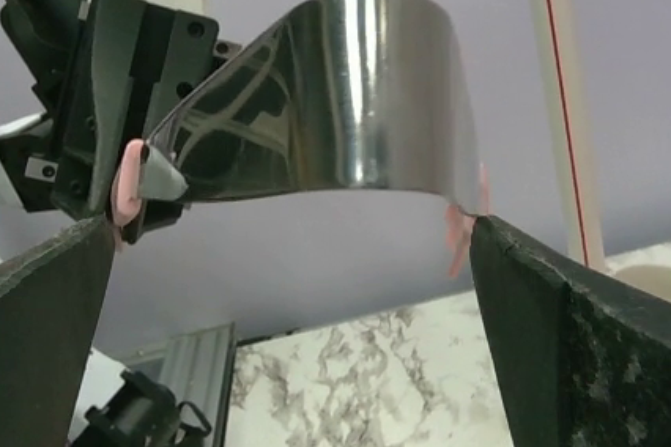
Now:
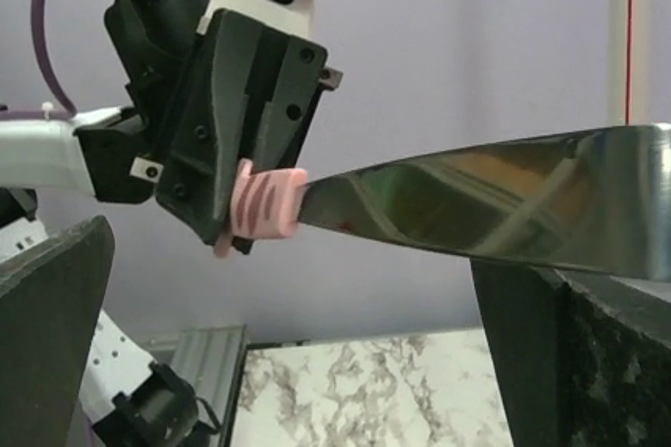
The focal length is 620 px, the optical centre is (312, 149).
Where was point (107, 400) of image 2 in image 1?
[81, 416]
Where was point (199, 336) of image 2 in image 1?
[187, 340]
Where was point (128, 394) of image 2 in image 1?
[101, 407]
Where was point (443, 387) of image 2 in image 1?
[434, 356]
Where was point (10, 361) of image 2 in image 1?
on the gripper
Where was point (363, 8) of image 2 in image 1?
out of view
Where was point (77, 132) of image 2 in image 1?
out of view
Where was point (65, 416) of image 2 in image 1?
on the gripper
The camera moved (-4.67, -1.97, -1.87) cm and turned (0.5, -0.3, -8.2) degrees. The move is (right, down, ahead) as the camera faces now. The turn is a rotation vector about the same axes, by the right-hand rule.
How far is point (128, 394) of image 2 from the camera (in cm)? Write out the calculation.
In image 1: (101, 407)
Lens distortion: small
Corrected for the turn = (101, 407) rotated by (-0.5, 0.3, 8.2) degrees = (69, 380)
Parallax in x = 69 - 128 = -59 px
Pixels from centre = 69 - 312 = -243 px
Depth = (focal length * move right - pixels from centre * move ahead) / parallax = (620 * (-4.67) - (-243) * (-1.87)) / (-59) = (-2895.4 - 454.41) / (-59) = -3349.81 / (-59) = 56.8 cm
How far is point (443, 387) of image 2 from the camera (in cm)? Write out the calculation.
In image 1: (434, 356)
Lens distortion: small
Corrected for the turn = (434, 356) rotated by (-0.5, 0.3, 8.2) degrees = (406, 378)
Parallax in x = 406 - 443 = -37 px
Pixels from centre = 406 - 312 = 94 px
Depth = (focal length * move right - pixels from centre * move ahead) / parallax = (620 * (-4.67) - 94 * (-1.87)) / (-37) = (-2895.4 - (-175.78)) / (-37) = -2719.62 / (-37) = 73.5 cm
